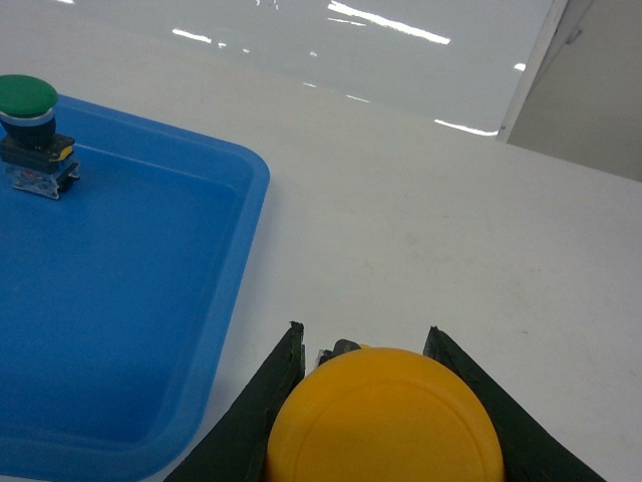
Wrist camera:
Prompt: Estimate the distance that separates the yellow button near (x=383, y=423) and the table near (x=452, y=232). Use millimetres. Reply in plain English.
Response: ~361mm

Prompt: What's the camera's distance to the table near (x=452, y=232)? Use millimetres. Reply in plain English.
Response: It's about 402mm away.

Prompt: Ranking the spot at (x=393, y=153) and the yellow button near (x=383, y=423) by distance from the camera, which comes out farther? Reply in plain English.
Response: The farther one is the spot at (x=393, y=153).

Prompt: does the spot at (x=580, y=16) sit closer to the lens than the spot at (x=315, y=195) does
Response: no

Prompt: distance camera the spot at (x=528, y=31)
Use millimetres. Reply in plain English.
Response: Roughly 528mm from the viewpoint.

